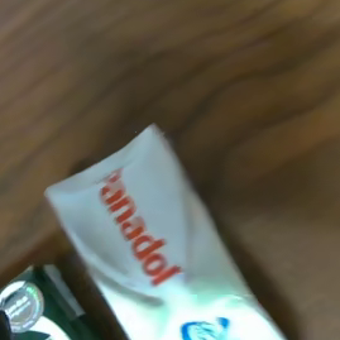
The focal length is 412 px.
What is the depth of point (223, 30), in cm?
18.9
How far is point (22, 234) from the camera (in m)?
0.18
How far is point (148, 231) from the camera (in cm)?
14.5
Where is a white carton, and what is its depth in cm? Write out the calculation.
Position in the image: (159, 300)
Edges: (128, 337), (236, 269)
Apparent span = √((236 − 128)² + (337 − 269)²) = 128 px
True span ≈ 4.5 cm
Depth = focal length × true span ÷ apparent span = 412 × 4.5 ÷ 128 = 14.5 cm
